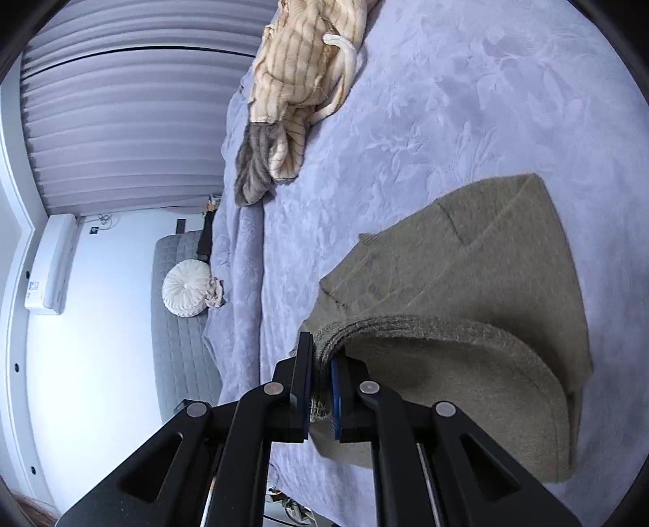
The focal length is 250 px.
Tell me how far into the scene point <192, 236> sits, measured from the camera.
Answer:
approx. 162.8 cm
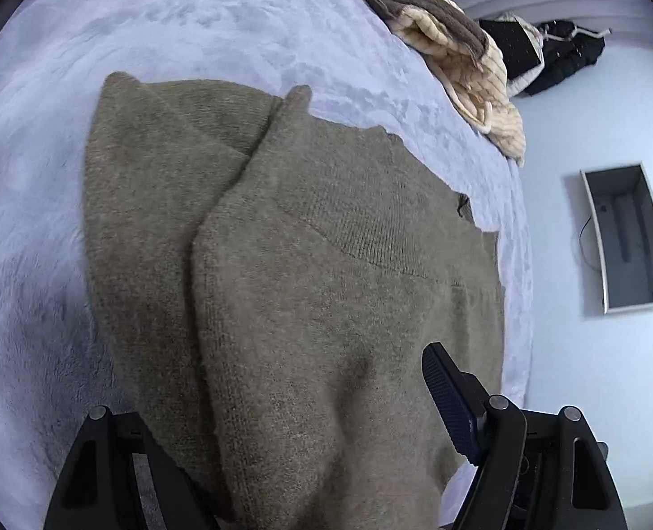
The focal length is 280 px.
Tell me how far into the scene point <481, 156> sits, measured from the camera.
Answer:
approx. 38.9 cm
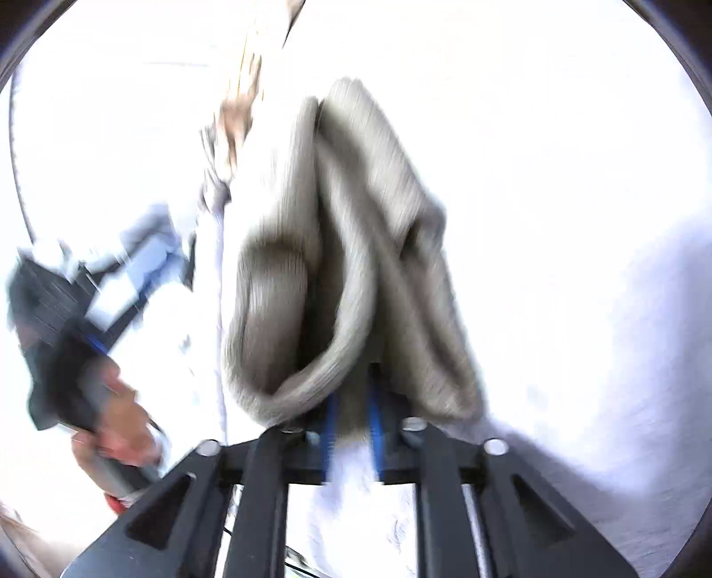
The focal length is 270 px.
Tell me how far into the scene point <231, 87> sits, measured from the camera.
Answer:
approx. 37.1 cm
